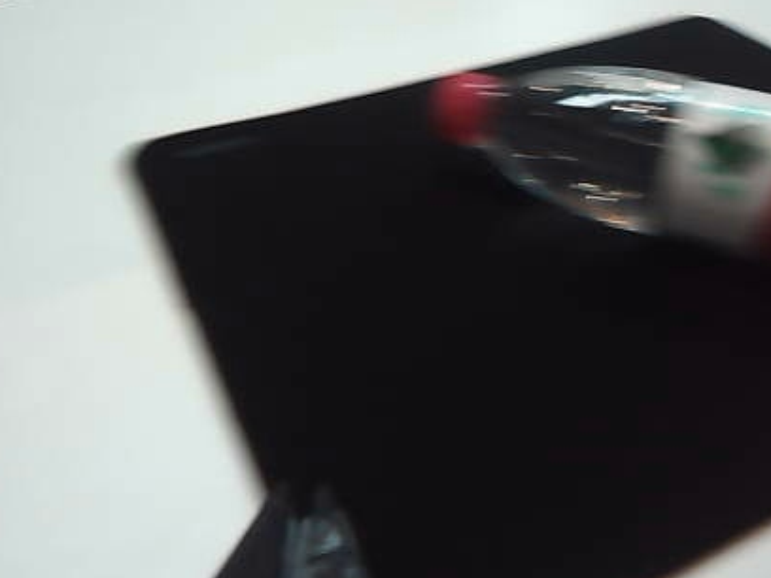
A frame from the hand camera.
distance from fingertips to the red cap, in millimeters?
275 millimetres
